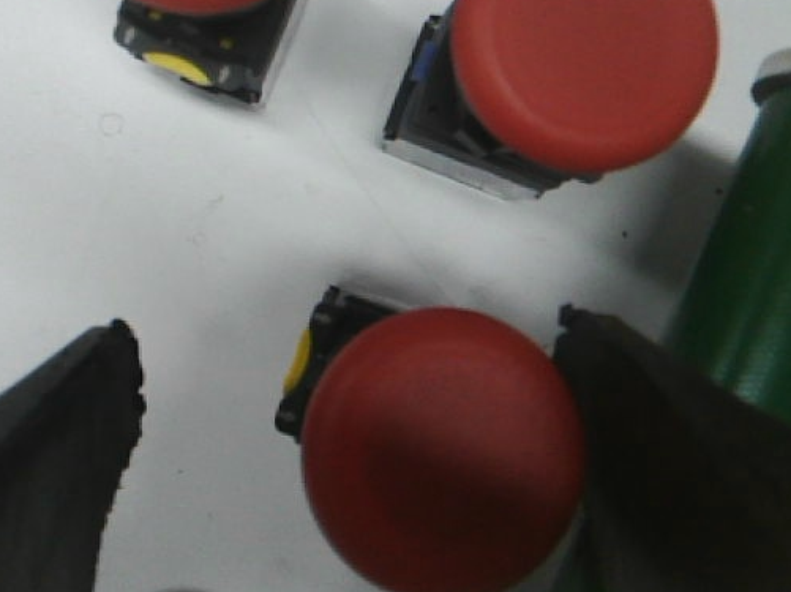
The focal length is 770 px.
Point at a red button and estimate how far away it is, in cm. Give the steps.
Location: (444, 433)
Edges: (303, 454), (583, 454)
Span in the image = 583 - 303 = 280 px
True span ≈ 3.8 cm
Depth = focal length × true span / span in the image = 770 × 3.8 / 280 = 10.4 cm
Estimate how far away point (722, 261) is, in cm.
12.1
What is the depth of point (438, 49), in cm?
14.7
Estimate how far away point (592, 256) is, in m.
0.185
